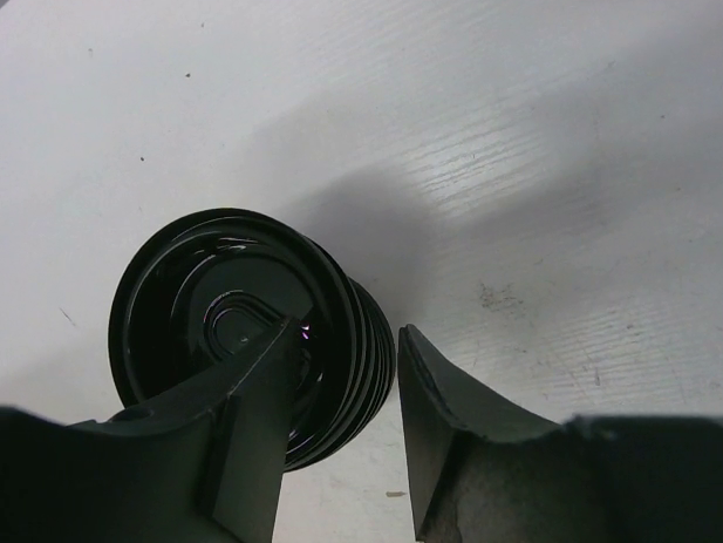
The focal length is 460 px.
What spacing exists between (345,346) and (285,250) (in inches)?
1.47

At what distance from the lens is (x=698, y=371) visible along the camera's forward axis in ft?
0.620

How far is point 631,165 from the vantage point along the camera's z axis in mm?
183

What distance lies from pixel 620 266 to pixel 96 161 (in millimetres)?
297

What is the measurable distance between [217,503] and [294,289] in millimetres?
100

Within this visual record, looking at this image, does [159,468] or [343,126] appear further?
[343,126]

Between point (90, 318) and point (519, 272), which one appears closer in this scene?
point (519, 272)

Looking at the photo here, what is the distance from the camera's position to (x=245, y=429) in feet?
0.281

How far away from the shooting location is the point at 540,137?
0.633 ft

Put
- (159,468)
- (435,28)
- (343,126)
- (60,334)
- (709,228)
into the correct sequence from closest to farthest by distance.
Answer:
1. (159,468)
2. (709,228)
3. (435,28)
4. (343,126)
5. (60,334)

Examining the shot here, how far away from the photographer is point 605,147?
7.28 inches

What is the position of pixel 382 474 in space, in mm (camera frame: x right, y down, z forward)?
(12, 115, 258)

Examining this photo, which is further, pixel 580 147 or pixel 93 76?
pixel 93 76

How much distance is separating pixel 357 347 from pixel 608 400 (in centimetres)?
12.7

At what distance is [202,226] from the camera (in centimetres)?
15.7

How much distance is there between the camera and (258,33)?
0.753ft

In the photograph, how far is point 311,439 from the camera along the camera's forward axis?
151 mm

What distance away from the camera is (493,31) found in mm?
191

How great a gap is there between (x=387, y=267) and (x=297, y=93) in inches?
3.83

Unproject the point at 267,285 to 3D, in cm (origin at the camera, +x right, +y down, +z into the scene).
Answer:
(-3.5, 0.5, 17.2)

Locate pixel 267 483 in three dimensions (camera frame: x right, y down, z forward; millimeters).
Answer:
(-22, 49, 105)

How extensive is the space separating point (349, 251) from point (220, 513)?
0.564ft

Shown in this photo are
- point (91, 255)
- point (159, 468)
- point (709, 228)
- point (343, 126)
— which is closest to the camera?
point (159, 468)
